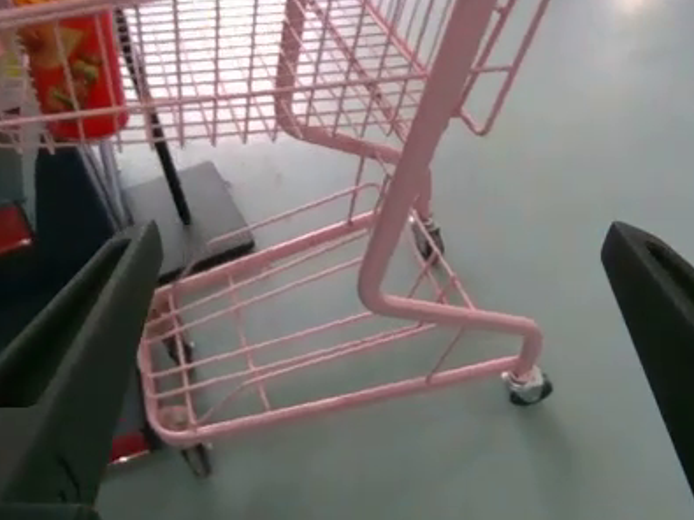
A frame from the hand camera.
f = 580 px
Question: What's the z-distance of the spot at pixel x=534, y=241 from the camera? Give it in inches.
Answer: 49.0 in

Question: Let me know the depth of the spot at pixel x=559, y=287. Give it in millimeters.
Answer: 1167 mm

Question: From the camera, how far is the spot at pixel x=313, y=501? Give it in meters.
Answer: 0.882 m

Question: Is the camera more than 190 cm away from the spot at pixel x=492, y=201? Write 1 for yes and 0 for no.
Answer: 0

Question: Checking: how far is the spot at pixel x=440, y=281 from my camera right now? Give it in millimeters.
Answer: 1165 mm

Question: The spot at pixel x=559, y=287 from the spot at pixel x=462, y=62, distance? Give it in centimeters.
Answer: 82.7 cm

